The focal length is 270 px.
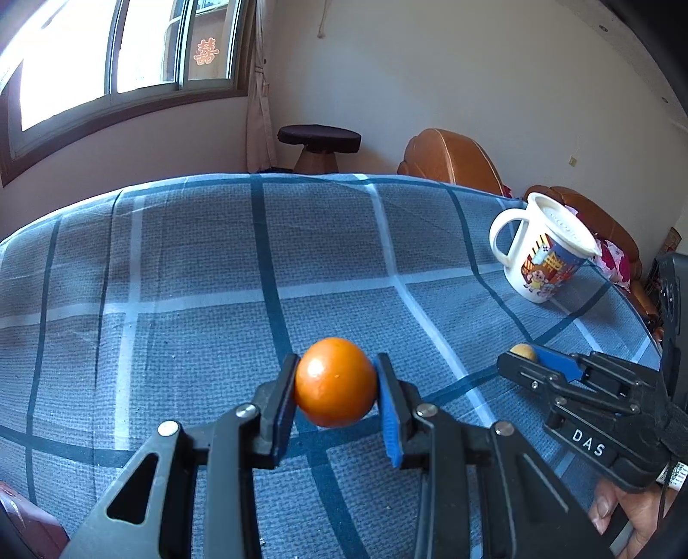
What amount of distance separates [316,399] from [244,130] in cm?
224.4

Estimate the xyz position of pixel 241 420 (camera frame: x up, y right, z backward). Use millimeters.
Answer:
(-39, -29, -72)

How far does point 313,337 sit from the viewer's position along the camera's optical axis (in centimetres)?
16.6

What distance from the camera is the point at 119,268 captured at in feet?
0.49

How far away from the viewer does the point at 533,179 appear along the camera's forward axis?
176.5 cm

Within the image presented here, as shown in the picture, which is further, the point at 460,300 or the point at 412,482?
the point at 460,300

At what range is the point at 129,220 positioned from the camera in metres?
0.16

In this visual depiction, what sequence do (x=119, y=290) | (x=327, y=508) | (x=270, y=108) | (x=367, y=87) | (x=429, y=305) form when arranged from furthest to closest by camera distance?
(x=270, y=108) → (x=367, y=87) → (x=429, y=305) → (x=119, y=290) → (x=327, y=508)

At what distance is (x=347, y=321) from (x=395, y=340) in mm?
35

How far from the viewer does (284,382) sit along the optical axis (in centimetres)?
9.4

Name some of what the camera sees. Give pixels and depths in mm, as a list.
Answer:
- tan fruit (524,351): 152 mm
- dark stool (318,142): 1567 mm
- round orange fruit (336,383): 92 mm
- brown sofa (447,159): 972 mm
- mug (544,254): 196 mm
- blue checked tablecloth (207,258): 174 mm

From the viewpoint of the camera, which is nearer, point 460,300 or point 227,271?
point 227,271

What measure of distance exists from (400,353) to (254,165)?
7.359ft

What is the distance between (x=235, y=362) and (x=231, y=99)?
2047 mm

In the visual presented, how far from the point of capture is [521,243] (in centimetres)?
22.5

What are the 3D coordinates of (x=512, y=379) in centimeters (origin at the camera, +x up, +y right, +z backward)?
(-5.6, 11.7, -13.9)

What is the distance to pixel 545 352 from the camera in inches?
5.66

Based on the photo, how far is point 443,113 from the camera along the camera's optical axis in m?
1.65
